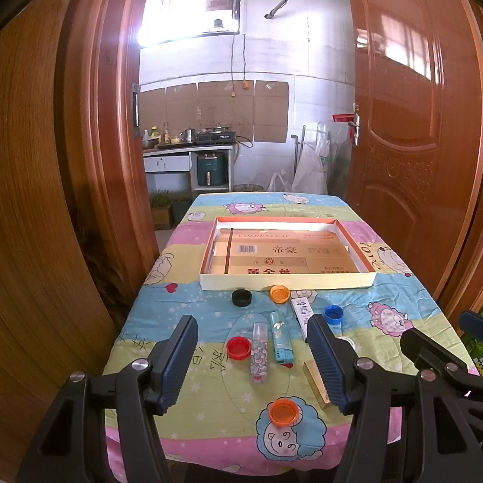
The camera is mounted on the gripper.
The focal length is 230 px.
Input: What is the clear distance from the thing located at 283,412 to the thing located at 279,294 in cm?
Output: Around 15.7 centimetres.
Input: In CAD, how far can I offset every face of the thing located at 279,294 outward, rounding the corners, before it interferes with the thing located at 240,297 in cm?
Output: Around 3.1 centimetres.
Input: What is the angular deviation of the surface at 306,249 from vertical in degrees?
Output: Around 88°.
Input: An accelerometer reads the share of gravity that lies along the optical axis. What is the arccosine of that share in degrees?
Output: Around 61°.
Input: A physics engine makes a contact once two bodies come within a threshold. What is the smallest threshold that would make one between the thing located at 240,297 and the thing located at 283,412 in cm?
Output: Around 15.8 centimetres.
